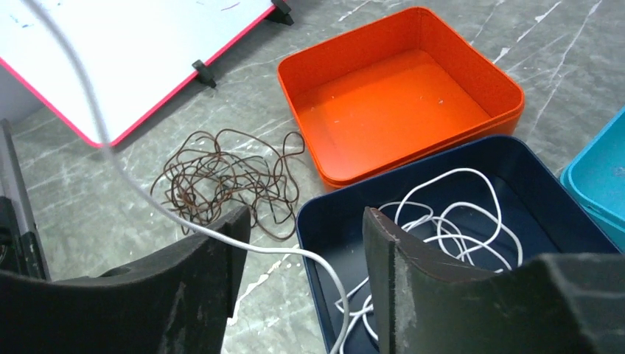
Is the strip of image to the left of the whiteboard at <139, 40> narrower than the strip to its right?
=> Yes.
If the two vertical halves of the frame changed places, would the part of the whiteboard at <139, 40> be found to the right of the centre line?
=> Yes.
